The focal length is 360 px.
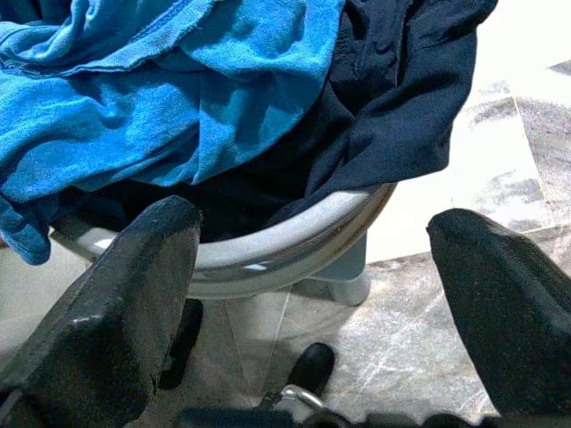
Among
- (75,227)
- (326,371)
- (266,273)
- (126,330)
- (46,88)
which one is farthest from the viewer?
(326,371)

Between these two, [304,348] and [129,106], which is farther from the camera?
[304,348]

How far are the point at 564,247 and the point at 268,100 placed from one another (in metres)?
0.746

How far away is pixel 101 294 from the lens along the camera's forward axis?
61 mm

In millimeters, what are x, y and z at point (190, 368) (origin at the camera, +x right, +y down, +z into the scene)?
(-196, 324, 730)

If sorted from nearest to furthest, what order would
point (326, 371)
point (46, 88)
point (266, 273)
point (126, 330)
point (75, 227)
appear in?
1. point (126, 330)
2. point (46, 88)
3. point (75, 227)
4. point (266, 273)
5. point (326, 371)

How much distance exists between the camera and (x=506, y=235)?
8.0 cm

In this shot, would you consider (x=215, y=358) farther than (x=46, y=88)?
Yes

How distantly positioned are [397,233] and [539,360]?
0.702 meters

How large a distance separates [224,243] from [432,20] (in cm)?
16.5

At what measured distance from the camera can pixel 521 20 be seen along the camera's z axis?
846 mm

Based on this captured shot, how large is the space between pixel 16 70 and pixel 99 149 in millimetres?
55

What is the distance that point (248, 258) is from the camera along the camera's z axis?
0.191m

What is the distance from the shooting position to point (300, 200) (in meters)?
0.245

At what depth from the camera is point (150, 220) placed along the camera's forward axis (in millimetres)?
84

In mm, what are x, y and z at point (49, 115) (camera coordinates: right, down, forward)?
(-121, -48, 182)

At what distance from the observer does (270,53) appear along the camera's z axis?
0.189 m

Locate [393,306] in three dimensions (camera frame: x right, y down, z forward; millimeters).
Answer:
(207, 188, 699)

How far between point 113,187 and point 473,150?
76.1 cm

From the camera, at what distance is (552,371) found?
6.0 centimetres

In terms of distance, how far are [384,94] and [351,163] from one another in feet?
0.158

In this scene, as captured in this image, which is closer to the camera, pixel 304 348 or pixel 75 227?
pixel 75 227

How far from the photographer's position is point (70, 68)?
0.612 feet
